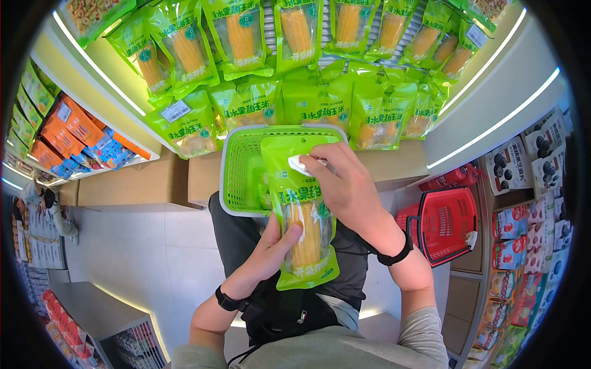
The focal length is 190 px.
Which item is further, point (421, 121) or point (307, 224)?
point (421, 121)

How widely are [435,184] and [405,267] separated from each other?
3.448ft

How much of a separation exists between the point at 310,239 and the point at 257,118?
1.427 ft

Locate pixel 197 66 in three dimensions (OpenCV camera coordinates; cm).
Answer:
(-21.2, -25.4, 33.8)

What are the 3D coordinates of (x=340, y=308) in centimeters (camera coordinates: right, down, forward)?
(12.8, 33.6, 39.0)

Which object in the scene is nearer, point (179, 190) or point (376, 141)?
point (376, 141)

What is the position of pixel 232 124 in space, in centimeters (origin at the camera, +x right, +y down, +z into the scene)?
(-20.0, -18.1, 60.8)

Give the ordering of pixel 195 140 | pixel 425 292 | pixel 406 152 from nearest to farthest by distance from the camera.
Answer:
pixel 425 292, pixel 195 140, pixel 406 152

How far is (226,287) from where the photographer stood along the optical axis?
288 millimetres

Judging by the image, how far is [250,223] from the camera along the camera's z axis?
54.3cm

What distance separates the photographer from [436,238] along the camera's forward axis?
97.8cm

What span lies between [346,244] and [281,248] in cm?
27.6

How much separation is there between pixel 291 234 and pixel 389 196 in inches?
43.58

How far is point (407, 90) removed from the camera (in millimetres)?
464

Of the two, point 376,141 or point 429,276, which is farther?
point 376,141

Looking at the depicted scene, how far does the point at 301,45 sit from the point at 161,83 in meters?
0.36

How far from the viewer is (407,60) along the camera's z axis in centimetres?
42.1

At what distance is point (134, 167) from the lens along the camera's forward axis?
77.6cm

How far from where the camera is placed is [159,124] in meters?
0.48

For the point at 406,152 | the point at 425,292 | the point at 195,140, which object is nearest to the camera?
the point at 425,292

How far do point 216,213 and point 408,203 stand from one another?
4.286 feet

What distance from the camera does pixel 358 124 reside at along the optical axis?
56.8 cm

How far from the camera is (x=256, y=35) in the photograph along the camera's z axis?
12.38 inches
